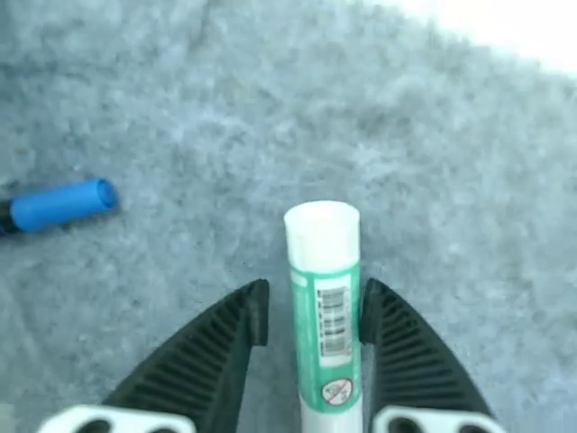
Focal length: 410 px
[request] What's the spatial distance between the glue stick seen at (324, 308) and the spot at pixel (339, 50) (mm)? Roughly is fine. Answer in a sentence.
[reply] A string stretched from the glue stick seen at (324, 308) to the spot at pixel (339, 50) would measure 65mm.
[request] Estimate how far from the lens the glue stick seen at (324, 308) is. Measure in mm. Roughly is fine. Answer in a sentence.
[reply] Relative to the camera, the glue stick seen at (324, 308) sits at a depth of 105mm.
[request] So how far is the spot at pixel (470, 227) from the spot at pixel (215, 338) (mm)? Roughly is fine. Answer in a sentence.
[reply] In the real scene, the spot at pixel (470, 227) and the spot at pixel (215, 338) are separated by 78mm, point to point.
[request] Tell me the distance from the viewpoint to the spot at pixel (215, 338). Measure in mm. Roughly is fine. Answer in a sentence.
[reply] The spot at pixel (215, 338) is at a depth of 99mm.
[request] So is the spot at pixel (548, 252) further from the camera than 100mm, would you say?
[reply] Yes
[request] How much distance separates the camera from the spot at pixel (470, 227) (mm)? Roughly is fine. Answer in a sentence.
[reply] Looking through the camera, the spot at pixel (470, 227) is about 119mm away.
